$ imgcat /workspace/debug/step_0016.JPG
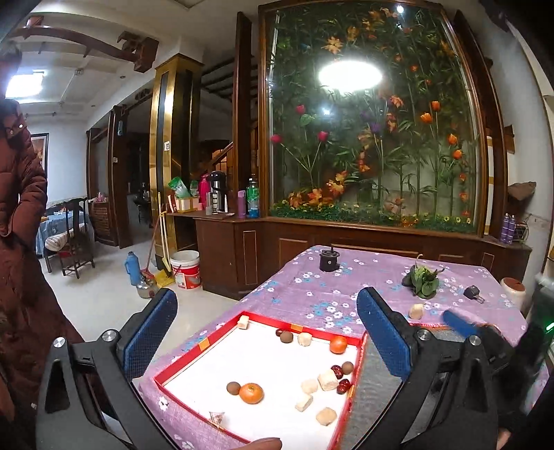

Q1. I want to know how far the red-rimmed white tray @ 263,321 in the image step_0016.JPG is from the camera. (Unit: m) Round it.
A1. Around 0.4 metres

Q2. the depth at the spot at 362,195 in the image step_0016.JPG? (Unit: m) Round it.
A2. Around 1.4 metres

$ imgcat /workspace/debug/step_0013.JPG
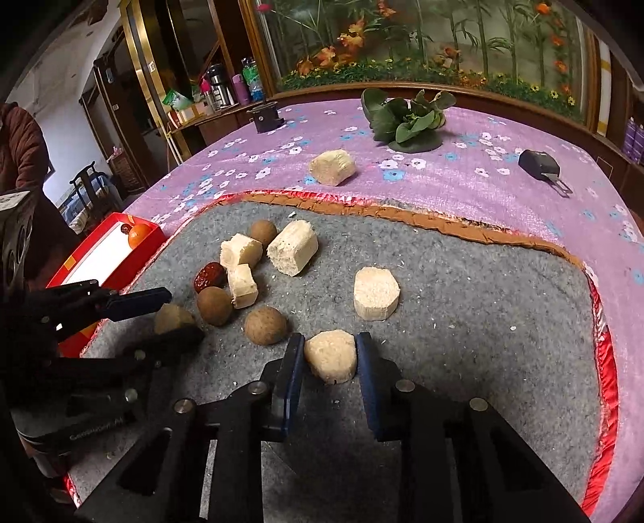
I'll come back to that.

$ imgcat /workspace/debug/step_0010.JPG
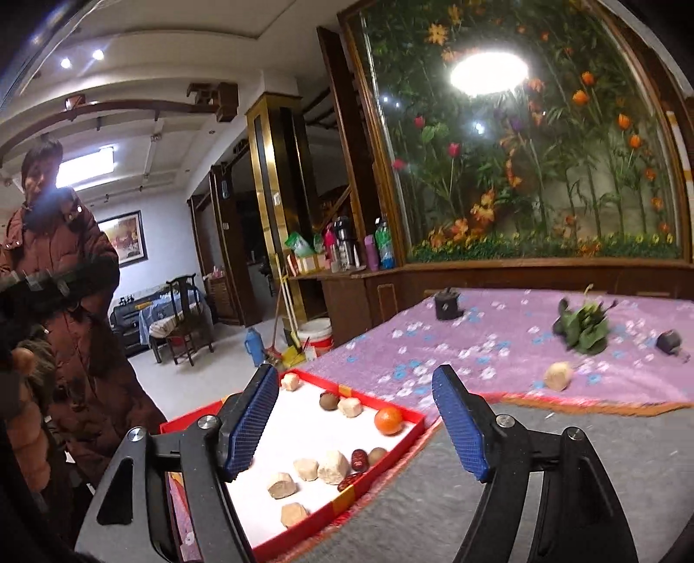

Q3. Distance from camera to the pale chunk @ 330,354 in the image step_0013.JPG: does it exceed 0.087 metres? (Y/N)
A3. Y

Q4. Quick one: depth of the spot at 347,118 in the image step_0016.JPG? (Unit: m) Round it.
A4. Around 1.3 metres

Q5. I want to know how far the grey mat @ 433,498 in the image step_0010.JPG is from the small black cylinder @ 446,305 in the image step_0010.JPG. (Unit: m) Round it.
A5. Around 0.5 metres

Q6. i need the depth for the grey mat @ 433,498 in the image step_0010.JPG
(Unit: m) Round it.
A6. Around 0.2 metres

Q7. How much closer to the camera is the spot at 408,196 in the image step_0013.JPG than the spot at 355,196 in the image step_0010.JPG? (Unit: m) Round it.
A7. 1.5 metres

